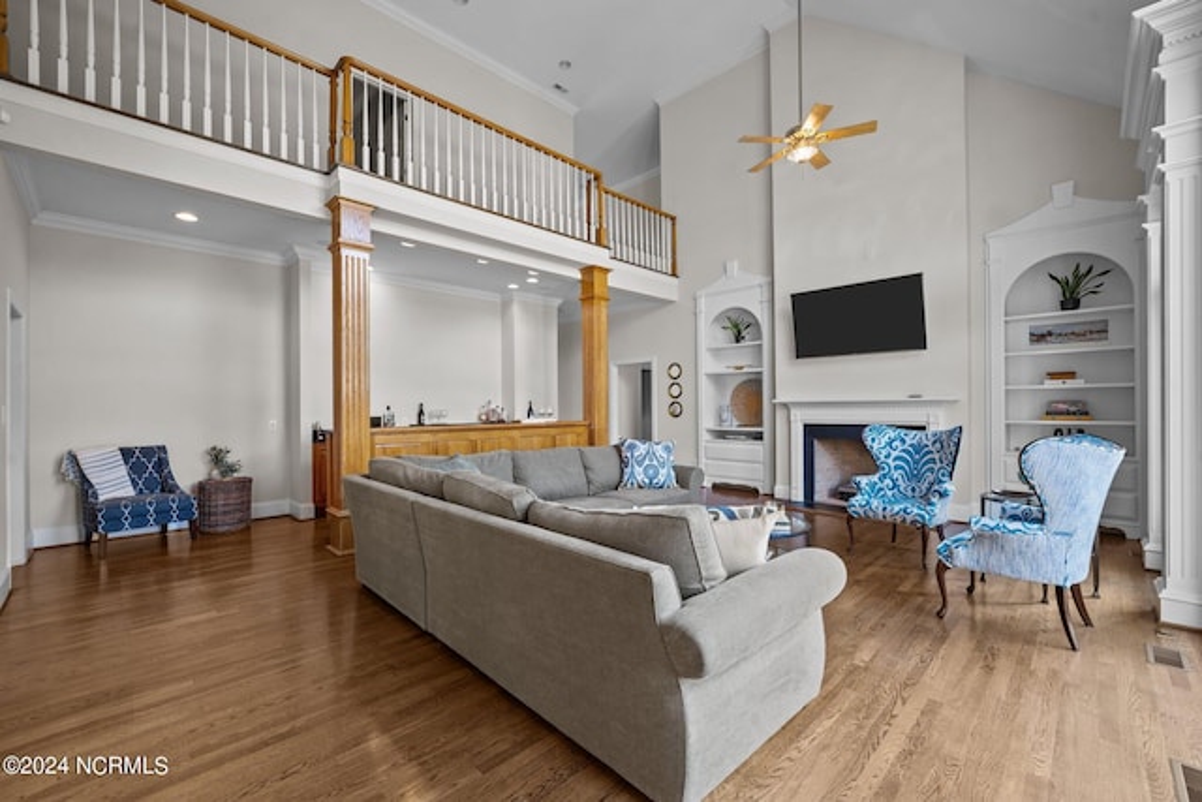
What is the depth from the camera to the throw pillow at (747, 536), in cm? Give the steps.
Edges: (710, 513), (784, 513)
Physical size parallel to the image plane ≈ 26.7 cm
Size in the image = 784 − 710 = 74 px
Focal length ≈ 530 px
Depth = focal length × physical size / size in the image = 530 × 26.7 / 74 = 191.2 cm
